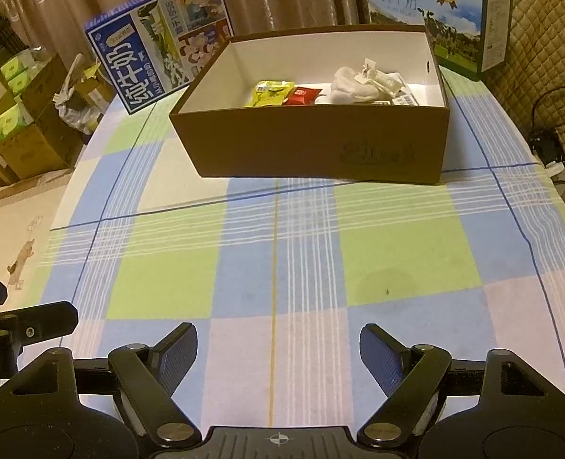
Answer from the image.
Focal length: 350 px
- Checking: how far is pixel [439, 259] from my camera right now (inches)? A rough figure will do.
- about 14 in
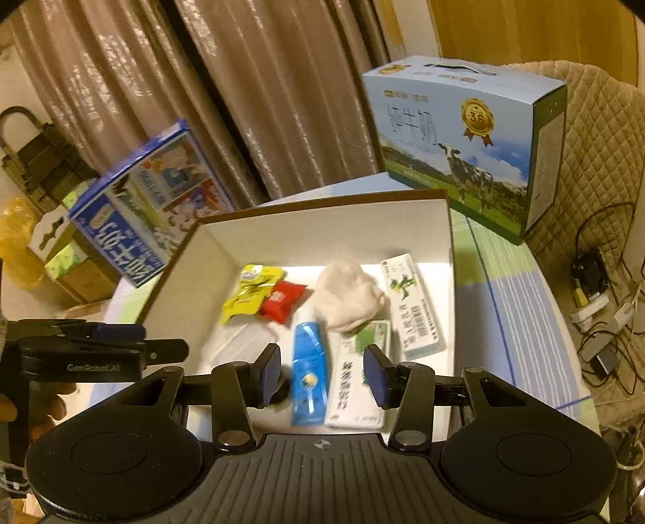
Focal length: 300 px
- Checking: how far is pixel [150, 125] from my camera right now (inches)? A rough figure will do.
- about 49 in
